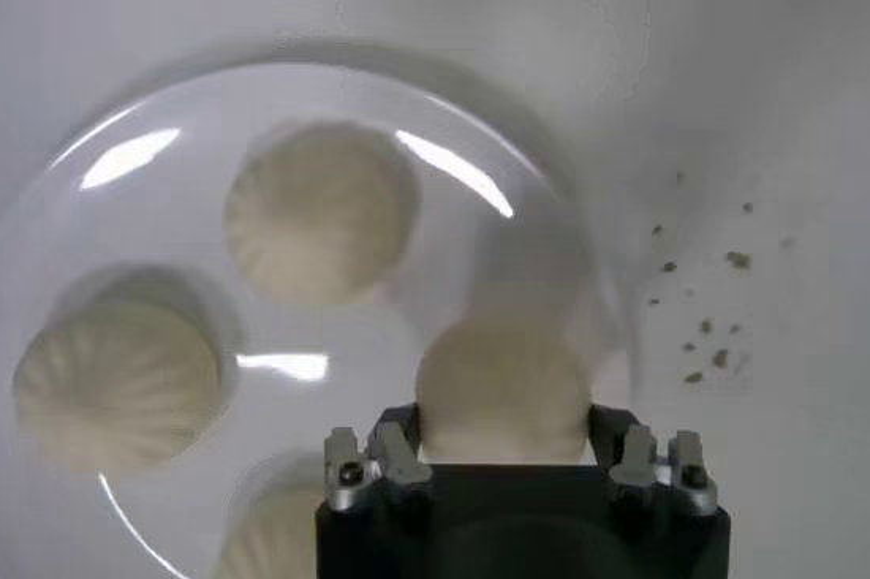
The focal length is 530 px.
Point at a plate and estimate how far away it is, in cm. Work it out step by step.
Position in the image: (113, 152)
Opposite edges: (157, 94), (314, 467)
Size in the image = √((314 - 157)² + (467 - 94)²) = 405 px
Actual size ≈ 19.1 cm
Distance from the camera = focal length · actual size / size in the image = 530 · 19.1 / 405 = 25.0 cm
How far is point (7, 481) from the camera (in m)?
0.24
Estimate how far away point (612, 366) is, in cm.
27.1
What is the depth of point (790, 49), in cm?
29.4
